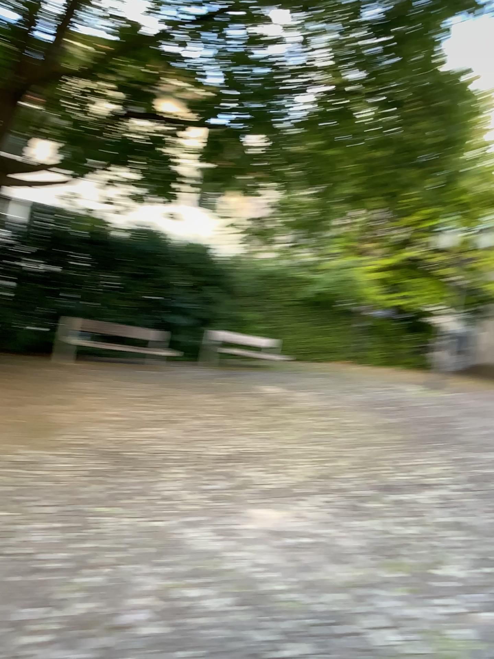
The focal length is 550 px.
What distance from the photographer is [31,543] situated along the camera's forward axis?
2.73m

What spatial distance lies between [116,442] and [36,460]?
30.6 inches

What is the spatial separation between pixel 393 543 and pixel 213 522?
1.10 meters

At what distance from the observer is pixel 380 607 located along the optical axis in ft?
8.28

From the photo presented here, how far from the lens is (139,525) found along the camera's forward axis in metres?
3.09

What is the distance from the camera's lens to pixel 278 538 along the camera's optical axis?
3.17 meters

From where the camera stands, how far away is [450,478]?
4.78 metres

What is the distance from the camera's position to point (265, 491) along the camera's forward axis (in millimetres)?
3938

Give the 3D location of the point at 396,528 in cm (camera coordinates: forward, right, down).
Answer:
(357, 98, 134)

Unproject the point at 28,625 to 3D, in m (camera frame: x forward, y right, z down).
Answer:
(2.05, -0.82, 1.14)

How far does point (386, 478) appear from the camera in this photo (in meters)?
4.56

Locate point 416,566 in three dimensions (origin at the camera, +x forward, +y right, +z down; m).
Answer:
(3.03, 0.95, 1.35)

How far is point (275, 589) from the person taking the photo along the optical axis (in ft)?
8.44

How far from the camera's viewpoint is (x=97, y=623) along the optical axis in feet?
6.98
